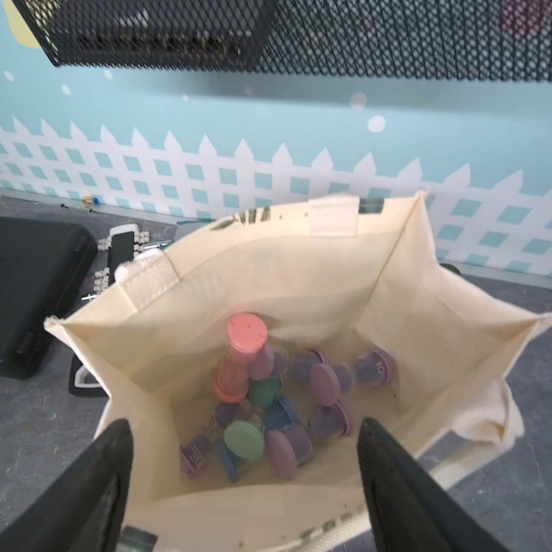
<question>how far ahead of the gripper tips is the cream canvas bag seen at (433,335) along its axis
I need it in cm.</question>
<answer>Measured along the approach axis, the fingertips are short of the cream canvas bag seen at (433,335) by 14.0 centimetres.</answer>
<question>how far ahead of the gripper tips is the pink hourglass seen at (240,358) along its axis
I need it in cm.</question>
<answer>Measured along the approach axis, the fingertips are short of the pink hourglass seen at (240,358) by 19.0 centimetres.</answer>
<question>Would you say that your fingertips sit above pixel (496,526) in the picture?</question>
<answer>Yes.</answer>
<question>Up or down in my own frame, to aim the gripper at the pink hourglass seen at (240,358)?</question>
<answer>In the gripper's frame, the vertical direction toward the pink hourglass seen at (240,358) is down.</answer>
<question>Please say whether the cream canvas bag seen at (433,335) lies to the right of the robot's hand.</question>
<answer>Yes.</answer>
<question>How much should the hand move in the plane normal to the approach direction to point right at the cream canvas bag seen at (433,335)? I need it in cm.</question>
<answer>The in-plane displacement from the gripper axis to the cream canvas bag seen at (433,335) amounts to 14.9 centimetres to the right and 6.8 centimetres down.</answer>
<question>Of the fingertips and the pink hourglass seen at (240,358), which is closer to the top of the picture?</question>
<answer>The pink hourglass seen at (240,358) is closer to the top edge than the fingertips.</answer>
